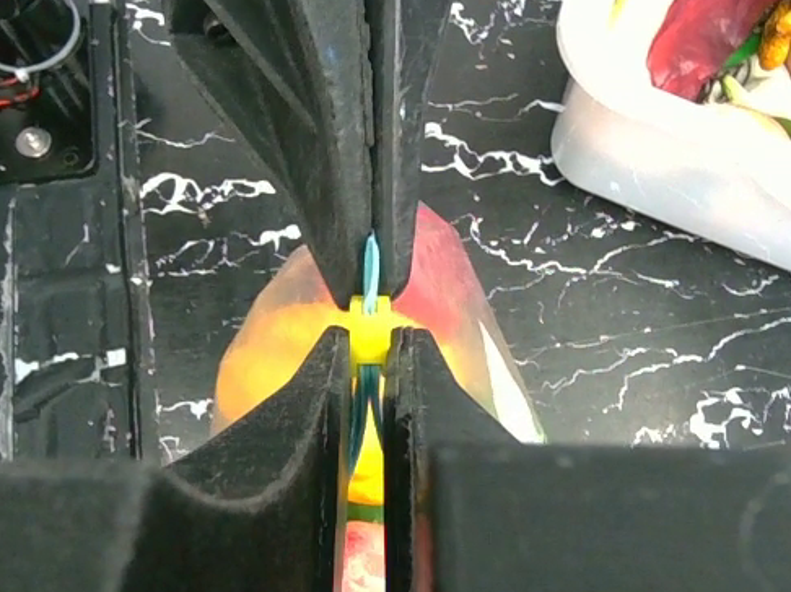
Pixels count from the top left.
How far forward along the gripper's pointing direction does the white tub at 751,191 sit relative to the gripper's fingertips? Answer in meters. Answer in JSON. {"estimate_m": 0.18}
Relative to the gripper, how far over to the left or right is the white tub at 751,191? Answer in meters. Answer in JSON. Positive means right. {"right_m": 0.19}
